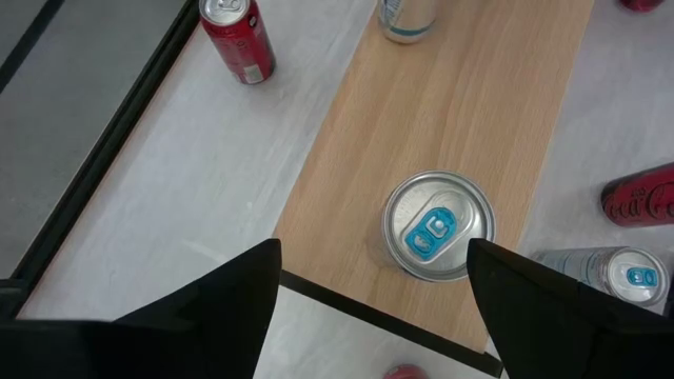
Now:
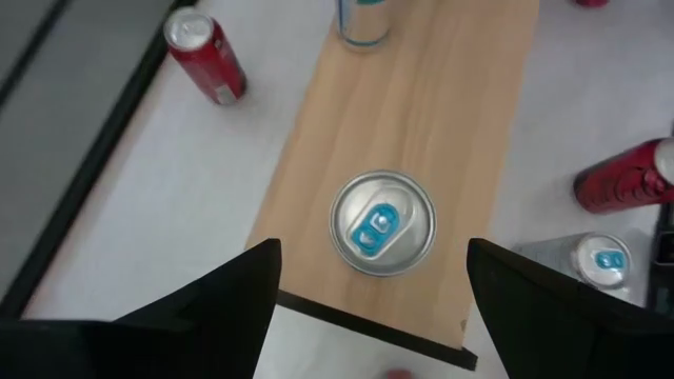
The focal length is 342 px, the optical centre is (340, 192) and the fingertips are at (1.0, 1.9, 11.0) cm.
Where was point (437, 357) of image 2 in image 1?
[456, 358]
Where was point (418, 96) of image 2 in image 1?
[459, 94]
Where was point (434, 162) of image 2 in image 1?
[471, 163]
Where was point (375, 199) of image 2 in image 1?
[433, 202]
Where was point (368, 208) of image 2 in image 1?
[425, 211]
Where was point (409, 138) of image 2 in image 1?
[446, 137]
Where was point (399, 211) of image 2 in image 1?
[456, 216]
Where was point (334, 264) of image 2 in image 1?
[362, 258]
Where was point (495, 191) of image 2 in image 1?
[531, 197]
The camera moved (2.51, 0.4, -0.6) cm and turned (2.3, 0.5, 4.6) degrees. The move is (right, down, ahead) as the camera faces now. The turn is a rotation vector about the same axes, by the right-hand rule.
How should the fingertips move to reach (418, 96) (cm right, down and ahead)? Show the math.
In image 1: (459, 94)
Lens distortion: small
Corrected for the turn = (459, 94) rotated by (-2.3, -0.5, -4.6) degrees = (447, 100)
Parallax in x = 447 - 418 = 29 px
Pixels from centre = 447 - 340 = 107 px
Depth = (focal length * move right - pixels from centre * move ahead) / parallax = (342 * 2.51 - 107 * (-0.6)) / 29 = (858.42 - (-64.2)) / 29 = 922.62 / 29 = 31.8 cm
Right of the camera = (x - centre x) * depth / focal length = (418 - 340) * 31.8 / 342 = 7.3 cm
Down from the camera = (y - centre y) * depth / focal length = (96 - 192) * 31.8 / 342 = -8.9 cm
Offset = (right, down, depth) - fingertips = (7.3, -8.9, 31.8) - (1.0, 1.9, 11.0) = (6.3, -10.8, 20.8) cm
Between the fingers? no
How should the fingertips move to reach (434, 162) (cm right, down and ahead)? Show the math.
In image 1: (471, 163)
Lens distortion: small
Corrected for the turn = (471, 163) rotated by (-2.3, -0.5, -4.6) degrees = (465, 167)
Parallax in x = 465 - 434 = 31 px
Pixels from centre = 465 - 340 = 125 px
Depth = (focal length * move right - pixels from centre * move ahead) / parallax = (342 * 2.51 - 125 * (-0.6)) / 31 = (858.42 - (-75)) / 31 = 933.42 / 31 = 30.1 cm
Right of the camera = (x - centre x) * depth / focal length = (434 - 340) * 30.1 / 342 = 8.3 cm
Down from the camera = (y - centre y) * depth / focal length = (162 - 192) * 30.1 / 342 = -2.6 cm
Offset = (right, down, depth) - fingertips = (8.3, -2.6, 30.1) - (1.0, 1.9, 11.0) = (7.3, -4.5, 19.1) cm
Between the fingers? no
